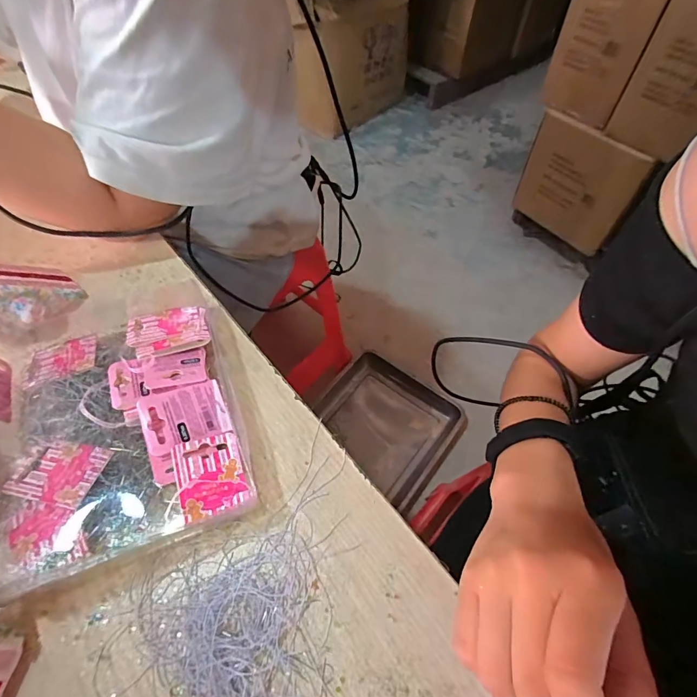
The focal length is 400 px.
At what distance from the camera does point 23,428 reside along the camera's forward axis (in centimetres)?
29.9

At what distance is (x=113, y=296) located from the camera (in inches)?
15.13

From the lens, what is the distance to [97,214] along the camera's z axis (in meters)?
0.368

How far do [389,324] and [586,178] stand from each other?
2.095 feet

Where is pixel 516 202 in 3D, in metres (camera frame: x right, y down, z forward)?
(0.535, -0.463, 1.304)

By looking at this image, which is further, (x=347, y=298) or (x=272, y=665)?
(x=347, y=298)

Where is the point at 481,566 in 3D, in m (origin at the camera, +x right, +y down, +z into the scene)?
(0.068, 0.112, 0.199)

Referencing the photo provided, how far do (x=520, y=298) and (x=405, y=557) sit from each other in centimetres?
116.8

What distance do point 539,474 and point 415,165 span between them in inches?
62.25

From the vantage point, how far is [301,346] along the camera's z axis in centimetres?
106.8

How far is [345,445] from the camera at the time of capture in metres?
1.009

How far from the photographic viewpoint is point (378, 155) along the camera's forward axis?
1.598m

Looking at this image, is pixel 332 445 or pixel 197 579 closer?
pixel 197 579

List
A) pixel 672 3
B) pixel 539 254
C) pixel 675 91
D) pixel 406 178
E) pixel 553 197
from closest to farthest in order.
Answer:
pixel 672 3 < pixel 675 91 < pixel 553 197 < pixel 539 254 < pixel 406 178

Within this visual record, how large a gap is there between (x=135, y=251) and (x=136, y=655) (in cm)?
35.8

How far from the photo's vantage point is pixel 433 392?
106.2 centimetres

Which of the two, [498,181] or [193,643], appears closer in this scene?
[193,643]

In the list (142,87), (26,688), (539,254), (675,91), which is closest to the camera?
(26,688)

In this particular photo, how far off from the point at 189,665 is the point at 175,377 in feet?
0.615

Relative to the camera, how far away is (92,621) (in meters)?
0.240

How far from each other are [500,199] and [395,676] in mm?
1584

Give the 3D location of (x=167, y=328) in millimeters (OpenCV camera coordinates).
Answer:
(-154, -16, 337)

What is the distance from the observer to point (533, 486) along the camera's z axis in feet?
0.796
